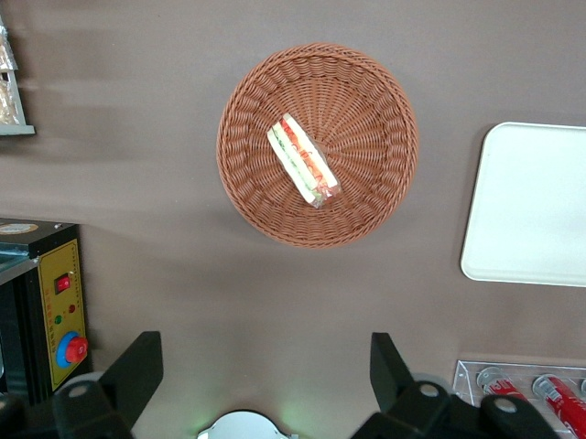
> jaws left of the sandwich? Yes or no?
Yes
> Suppose the basket at x=365, y=206 doesn't move. Would the gripper need to move left to come in line with it? Yes or no?
No
